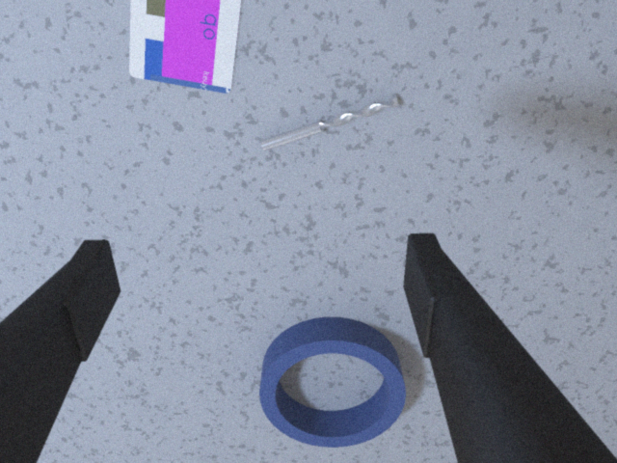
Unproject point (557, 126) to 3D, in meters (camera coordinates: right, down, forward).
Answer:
(0.133, -0.056, 0.287)

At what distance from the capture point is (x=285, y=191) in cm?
30.5

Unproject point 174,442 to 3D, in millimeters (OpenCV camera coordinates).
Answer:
(-106, 165, 406)

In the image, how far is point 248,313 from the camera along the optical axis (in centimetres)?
34.7

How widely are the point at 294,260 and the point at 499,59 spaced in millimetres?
160

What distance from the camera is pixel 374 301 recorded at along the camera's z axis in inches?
13.44

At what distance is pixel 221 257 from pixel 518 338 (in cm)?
20.4

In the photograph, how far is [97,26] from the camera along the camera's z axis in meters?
0.26

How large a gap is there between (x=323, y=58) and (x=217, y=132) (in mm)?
70

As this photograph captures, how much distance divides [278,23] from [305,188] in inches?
3.57

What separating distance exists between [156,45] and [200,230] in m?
0.11

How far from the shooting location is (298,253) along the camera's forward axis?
1.064 feet

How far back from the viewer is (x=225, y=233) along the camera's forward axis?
31.8 cm

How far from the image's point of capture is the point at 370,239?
32.0 cm

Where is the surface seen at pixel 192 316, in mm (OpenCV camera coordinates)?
(-78, 57, 348)

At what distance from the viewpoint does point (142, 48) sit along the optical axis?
0.872 ft

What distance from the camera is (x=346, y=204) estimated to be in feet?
1.01
